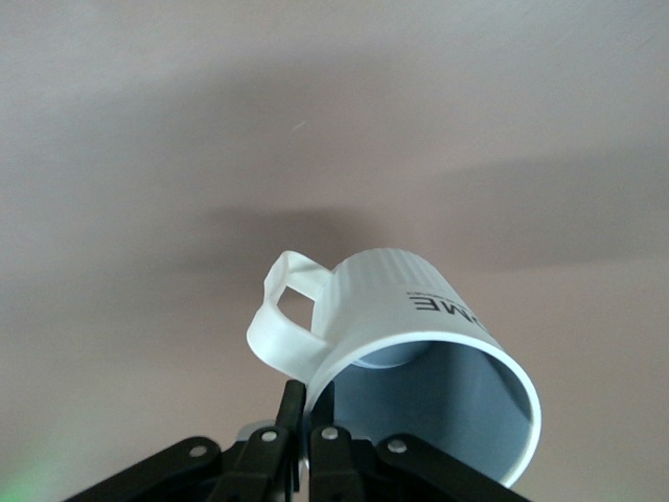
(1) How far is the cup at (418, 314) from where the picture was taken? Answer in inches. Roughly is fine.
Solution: About 6 in
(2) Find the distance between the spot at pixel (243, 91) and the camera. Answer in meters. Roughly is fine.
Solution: About 0.29 m
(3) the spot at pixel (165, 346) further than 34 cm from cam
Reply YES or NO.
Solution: YES
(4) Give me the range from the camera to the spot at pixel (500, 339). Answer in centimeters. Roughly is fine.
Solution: About 38 cm
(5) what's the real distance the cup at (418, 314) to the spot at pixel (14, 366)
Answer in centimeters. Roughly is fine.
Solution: About 52 cm
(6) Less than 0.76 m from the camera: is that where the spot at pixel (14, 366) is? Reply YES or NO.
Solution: YES
